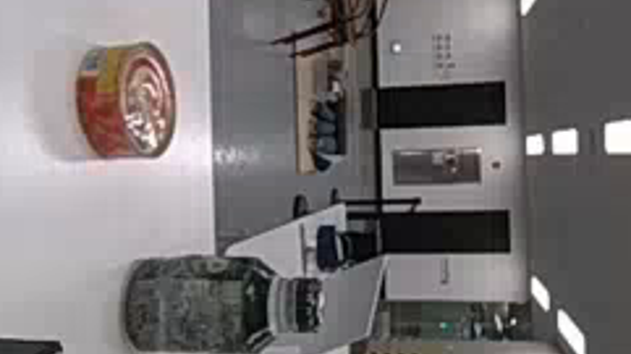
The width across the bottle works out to 6 centimeters.
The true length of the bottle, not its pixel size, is 13 centimeters.
